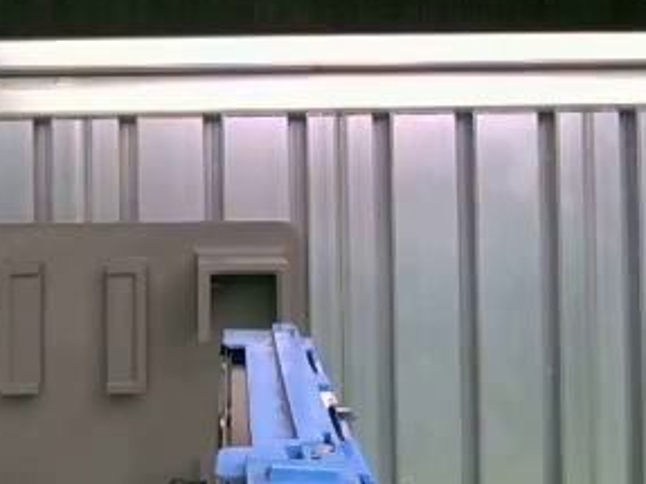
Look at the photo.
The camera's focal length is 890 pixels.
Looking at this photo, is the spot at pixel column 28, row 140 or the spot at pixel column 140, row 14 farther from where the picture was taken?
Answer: The spot at pixel column 140, row 14 is further.
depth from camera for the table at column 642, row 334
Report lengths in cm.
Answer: 44.9 cm or so.
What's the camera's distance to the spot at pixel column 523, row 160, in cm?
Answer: Close to 43.5 cm.
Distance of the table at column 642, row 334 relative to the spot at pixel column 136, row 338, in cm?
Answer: About 24.1 cm.
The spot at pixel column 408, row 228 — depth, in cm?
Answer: Roughly 43.0 cm from the viewpoint.
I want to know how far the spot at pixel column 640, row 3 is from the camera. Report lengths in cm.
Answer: The depth is 130.8 cm.
